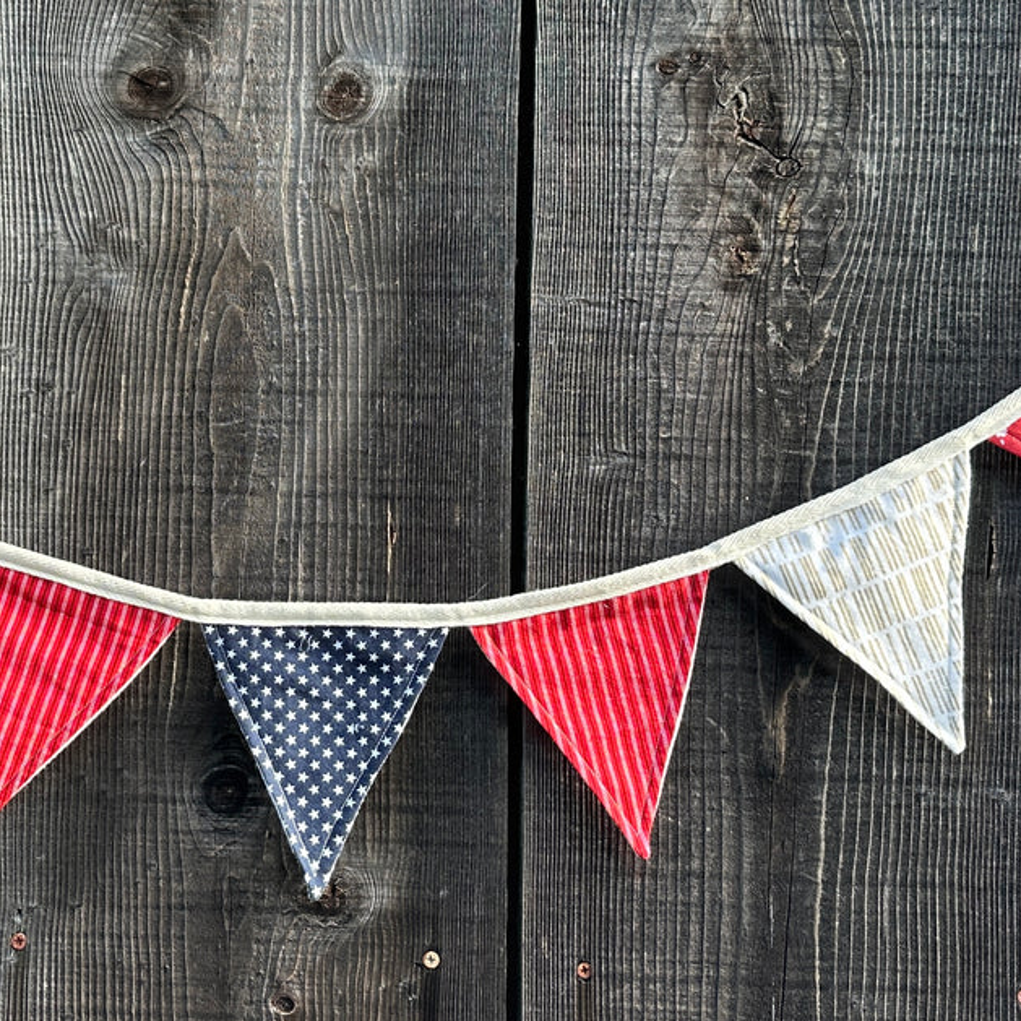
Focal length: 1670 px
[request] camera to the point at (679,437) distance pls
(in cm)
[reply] ~76.4 centimetres
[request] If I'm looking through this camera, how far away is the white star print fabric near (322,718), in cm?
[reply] ~73.7 centimetres
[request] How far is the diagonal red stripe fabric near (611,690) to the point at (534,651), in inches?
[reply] ~1.5 inches
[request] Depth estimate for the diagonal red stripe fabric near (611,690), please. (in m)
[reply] ~0.739 metres
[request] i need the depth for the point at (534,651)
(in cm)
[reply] ~73.7 centimetres
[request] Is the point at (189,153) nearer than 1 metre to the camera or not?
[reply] yep
